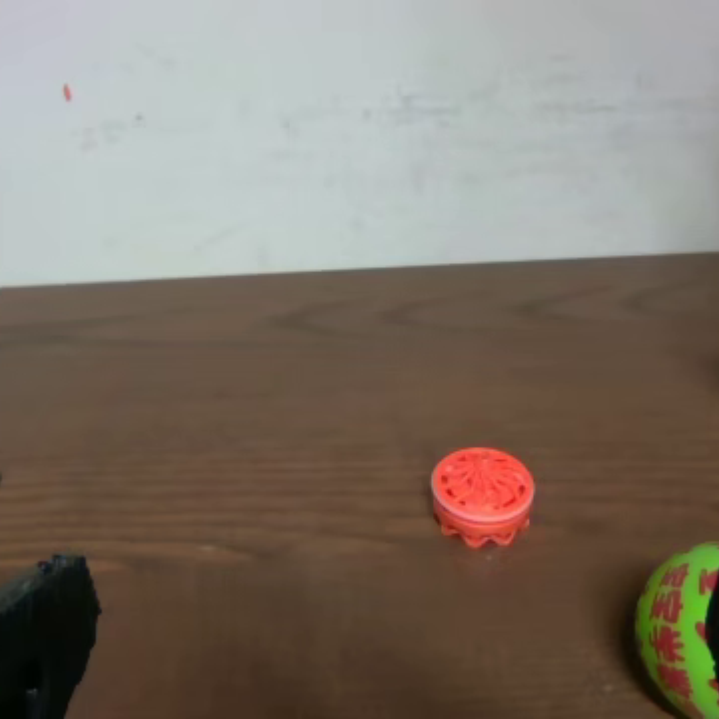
Which way, and how far, should the hand shift sideways to be centered on the green ball?
A. left 0.101 m B. right 0.101 m
Answer: B.
The orange disc located at x=480, y=480: left or right of the hand?
A. left B. right
Answer: B.
Should the gripper go up or down in the onboard camera view so it's aimed squarely at the green ball?
A. down B. up
Answer: A.
